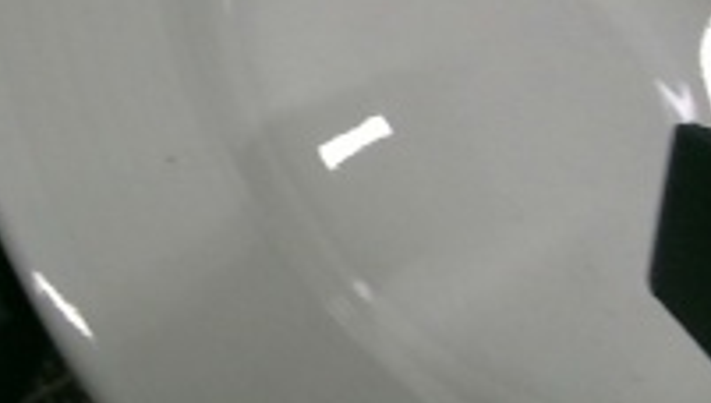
Q1. How much distance separates the camera from the white plate at [454, 86]? Roughly is fine.
A1. Somewhere near 148 millimeters.

Q2. At what distance from the camera does the point at [79, 224] appear? Roughly is fine.
A2. Looks like 74 millimeters.

Q3. Estimate how far from the lens the point at [185, 213] is. Roughly is fine.
A3. It's 86 millimeters away.

Q4. Please report the distance between the lens and the point at [26, 326]. Roughly is fine.
A4. Close to 77 millimeters.

Q5. depth from camera for the point at [613, 291]
Roughly is fine.
A5. That's 147 millimeters.

